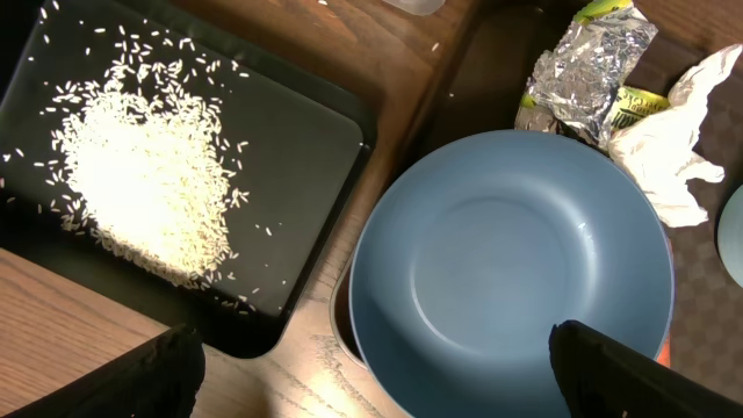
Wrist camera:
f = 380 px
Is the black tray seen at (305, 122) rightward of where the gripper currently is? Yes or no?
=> no
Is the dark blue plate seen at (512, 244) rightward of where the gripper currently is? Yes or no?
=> yes
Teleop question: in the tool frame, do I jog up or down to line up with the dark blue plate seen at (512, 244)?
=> down
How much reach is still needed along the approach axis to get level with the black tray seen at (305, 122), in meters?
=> about 0.200 meters
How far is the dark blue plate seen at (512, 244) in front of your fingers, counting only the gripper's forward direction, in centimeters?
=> about 16.7 centimeters
